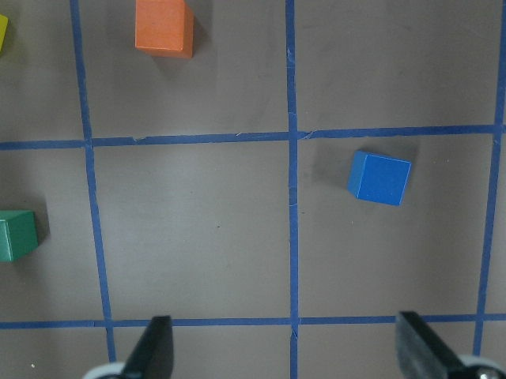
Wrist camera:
- gripper tip distance to the green block seen at x=18, y=234: 397 mm
- the blue block seen at x=378, y=177 range from camera: 389 mm
- the blue block seen at x=378, y=177 left/right of gripper: right
- Image up/down needed from the gripper's centerline for the blue block seen at x=378, y=177: up
